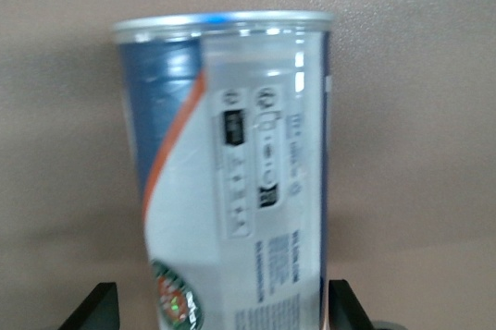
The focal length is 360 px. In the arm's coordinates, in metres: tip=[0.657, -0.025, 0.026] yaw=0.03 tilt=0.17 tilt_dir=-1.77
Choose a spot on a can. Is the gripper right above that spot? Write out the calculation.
Can: pixel (228, 184)
Spot straight below the gripper: (223, 286)
Gap right in the picture ≈ 0.006 m
Gap up in the picture ≈ 0.064 m
Picture right, in the arm's axes = (cos(yaw), sin(yaw)) = (cos(0.03), sin(0.03)) = (1.000, 0.030)
Picture up, in the arm's axes = (-sin(yaw), cos(yaw)) = (-0.030, 1.000)
Move = gap right × picture right + gap up × picture up = 0.006 × (1.000, 0.030) + 0.064 × (-0.030, 1.000) = (0.004, 0.064) m
New position = tip + move = (0.657, -0.025) + (0.004, 0.064) = (0.661, 0.039) m
Distance to move = √(0.004² + 0.064²) = 0.064 m
Lined up (within 0.02 m)? 0.064 ≥ 0.02, so no
